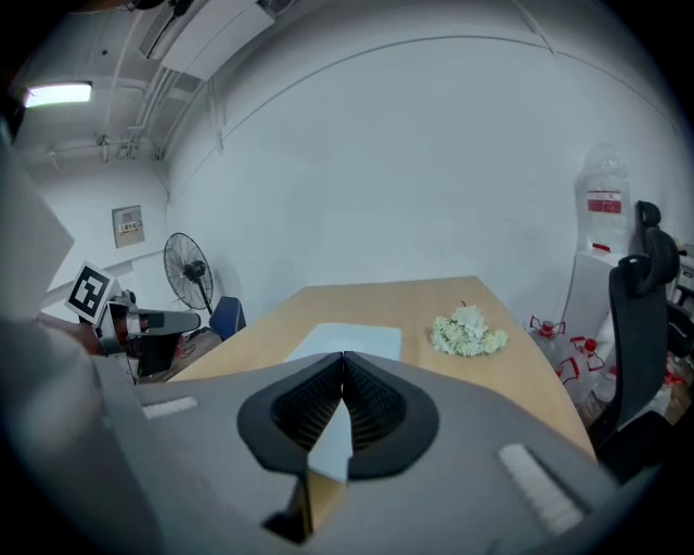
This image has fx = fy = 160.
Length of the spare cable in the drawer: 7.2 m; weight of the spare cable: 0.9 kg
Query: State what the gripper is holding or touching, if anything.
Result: The gripper doesn't appear to be holding anything.
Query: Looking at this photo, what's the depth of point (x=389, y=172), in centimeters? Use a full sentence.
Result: The distance from the camera to point (x=389, y=172) comes out to 65.3 cm.
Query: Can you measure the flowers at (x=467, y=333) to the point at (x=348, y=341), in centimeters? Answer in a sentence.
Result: The direct distance between the flowers at (x=467, y=333) and the point at (x=348, y=341) works out to 26.0 cm.
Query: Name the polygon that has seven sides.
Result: Heptagon
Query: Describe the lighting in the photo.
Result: Indoor, fairly even, slightly cool
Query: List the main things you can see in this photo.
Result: A wooden table with pale flowers and a flat white item, a black fan, a dark chair, red-handled clear bottles, a ceiling light and another robotic device with a square marker.
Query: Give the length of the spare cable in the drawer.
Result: 7.2 m
